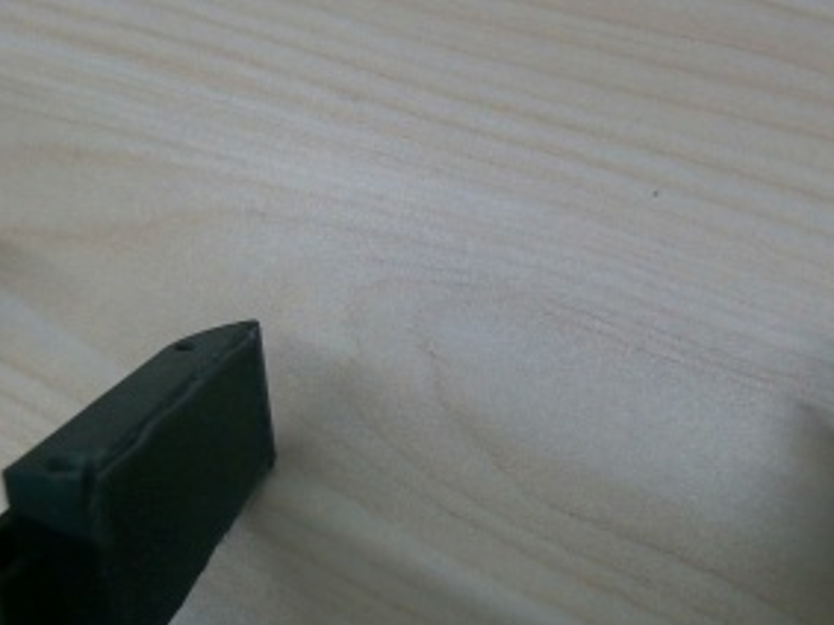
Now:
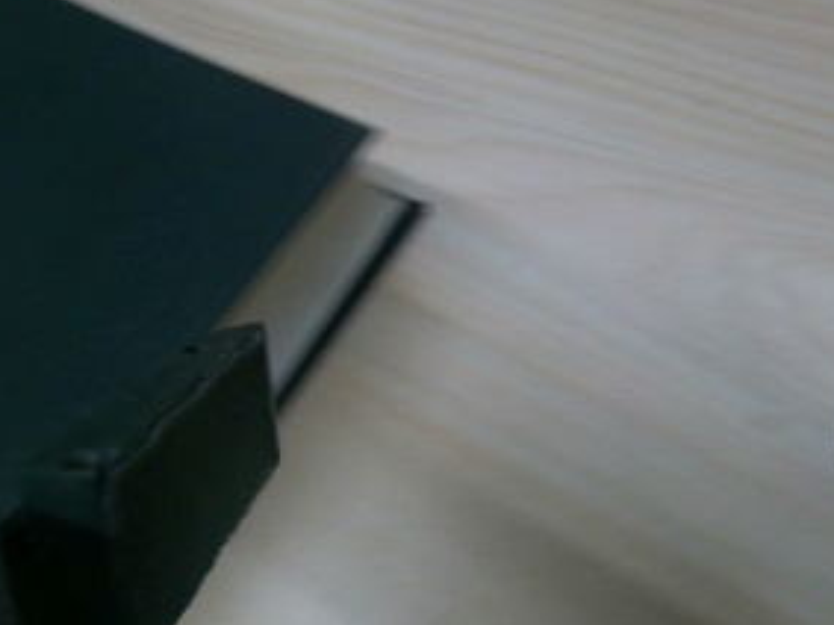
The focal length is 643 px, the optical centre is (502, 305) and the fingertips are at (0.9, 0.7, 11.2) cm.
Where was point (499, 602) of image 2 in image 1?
out of view
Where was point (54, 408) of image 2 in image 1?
out of view
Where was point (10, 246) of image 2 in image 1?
out of view
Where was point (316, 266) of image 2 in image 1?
out of view
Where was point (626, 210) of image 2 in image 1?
[230, 244]
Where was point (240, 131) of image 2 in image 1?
out of view
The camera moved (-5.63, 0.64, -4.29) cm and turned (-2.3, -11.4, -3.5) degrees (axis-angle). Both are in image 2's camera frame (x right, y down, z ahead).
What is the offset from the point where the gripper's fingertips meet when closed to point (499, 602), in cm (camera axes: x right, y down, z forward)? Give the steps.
Same point in image 1: out of view, so can't triangulate
Estimated depth ≈ 13.1 cm
Right of the camera = (x - centre x) * depth / focal length = (499 - 502) * 13.1 / 643 = -0.1 cm
Down from the camera = (y - centre y) * depth / focal length = (602 - 305) * 13.1 / 643 = 6.1 cm
From the fingertips = (right, down, depth) - fingertips = (-0.1, 6.1, 13.1) - (0.9, 0.7, 11.2) = (-1.0, 5.4, 1.9) cm
Between the fingers? no
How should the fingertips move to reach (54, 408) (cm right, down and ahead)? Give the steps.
Same point in image 1: out of view, so can't triangulate
Estimated depth ≈ 11.6 cm
Right of the camera = (x - centre x) * depth / focal length = (54 - 502) * 11.6 / 643 = -8.1 cm
Down from the camera = (y - centre y) * depth / focal length = (408 - 305) * 11.6 / 643 = 1.9 cm
From the fingertips = (right, down, depth) - fingertips = (-8.1, 1.9, 11.6) - (0.9, 0.7, 11.2) = (-9.0, 1.2, 0.4) cm
Between the fingers? no
